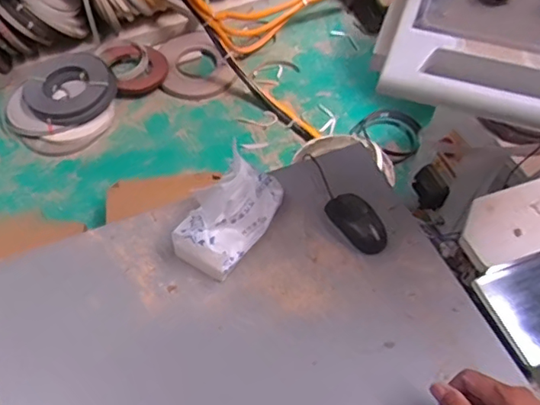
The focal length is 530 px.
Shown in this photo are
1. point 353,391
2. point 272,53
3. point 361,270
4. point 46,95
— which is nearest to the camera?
point 353,391

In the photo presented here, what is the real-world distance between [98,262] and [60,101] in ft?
4.92

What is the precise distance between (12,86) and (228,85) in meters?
0.88

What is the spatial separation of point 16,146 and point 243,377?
5.611 ft

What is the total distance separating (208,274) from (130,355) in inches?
6.44

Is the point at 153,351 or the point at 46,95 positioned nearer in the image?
the point at 153,351

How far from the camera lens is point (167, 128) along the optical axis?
6.987 ft

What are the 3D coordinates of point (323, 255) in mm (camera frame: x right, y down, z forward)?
(74, 82, 811)

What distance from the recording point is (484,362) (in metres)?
0.72

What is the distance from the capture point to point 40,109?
6.606 ft

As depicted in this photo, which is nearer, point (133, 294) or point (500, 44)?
point (500, 44)

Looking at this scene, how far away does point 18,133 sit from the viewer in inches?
80.80

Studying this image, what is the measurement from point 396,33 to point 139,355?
500mm

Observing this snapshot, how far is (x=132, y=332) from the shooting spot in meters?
0.72

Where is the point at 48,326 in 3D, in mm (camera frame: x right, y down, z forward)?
(-317, 177, 710)

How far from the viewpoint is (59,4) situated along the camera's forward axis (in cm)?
207.3

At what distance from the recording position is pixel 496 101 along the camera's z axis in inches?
21.56

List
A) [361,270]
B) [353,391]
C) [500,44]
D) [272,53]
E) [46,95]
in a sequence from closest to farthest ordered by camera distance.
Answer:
[500,44] < [353,391] < [361,270] < [46,95] < [272,53]

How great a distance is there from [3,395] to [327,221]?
531 mm

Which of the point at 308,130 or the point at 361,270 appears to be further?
the point at 308,130

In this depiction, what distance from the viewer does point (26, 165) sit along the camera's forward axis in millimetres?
1995

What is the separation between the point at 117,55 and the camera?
2.24 metres

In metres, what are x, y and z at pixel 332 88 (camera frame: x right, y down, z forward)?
(0.226, -0.433, 2.166)
